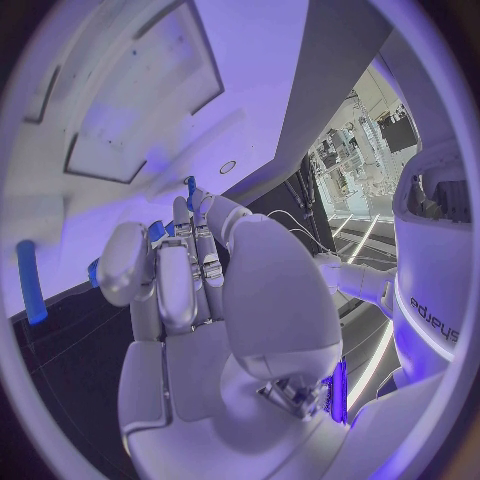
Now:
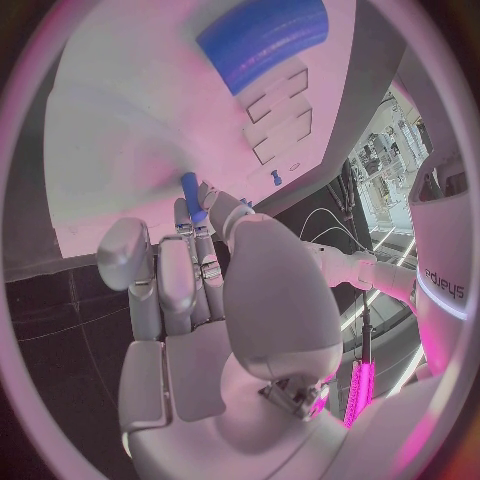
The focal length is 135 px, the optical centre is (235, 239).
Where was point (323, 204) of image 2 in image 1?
[281, 204]
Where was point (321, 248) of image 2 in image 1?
hidden
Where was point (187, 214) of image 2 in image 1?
moved
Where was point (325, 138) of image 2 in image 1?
[277, 120]
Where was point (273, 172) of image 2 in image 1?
[187, 181]
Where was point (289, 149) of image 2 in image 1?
[204, 139]
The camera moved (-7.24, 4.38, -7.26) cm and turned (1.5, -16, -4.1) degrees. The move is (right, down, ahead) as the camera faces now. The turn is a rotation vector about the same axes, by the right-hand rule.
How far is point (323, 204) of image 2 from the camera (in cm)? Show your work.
Match in image 1: (281, 204)
Lens distortion: too large to triangulate
Estimated depth ≈ 65.3 cm
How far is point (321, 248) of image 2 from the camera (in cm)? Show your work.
Match in image 1: hidden, so can't triangulate
Estimated depth ≈ 35.7 cm
